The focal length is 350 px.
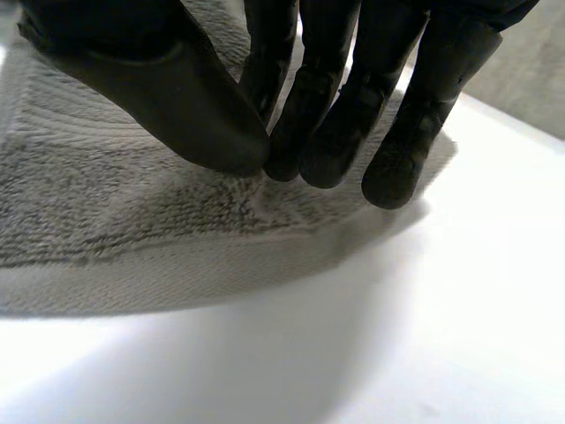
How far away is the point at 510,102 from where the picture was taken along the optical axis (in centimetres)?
62.5

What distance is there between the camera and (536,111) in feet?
1.98

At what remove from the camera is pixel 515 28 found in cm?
60.0

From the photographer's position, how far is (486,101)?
651 millimetres

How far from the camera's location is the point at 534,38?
58.3cm

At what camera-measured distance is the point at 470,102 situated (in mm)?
608

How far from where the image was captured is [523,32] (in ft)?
1.94
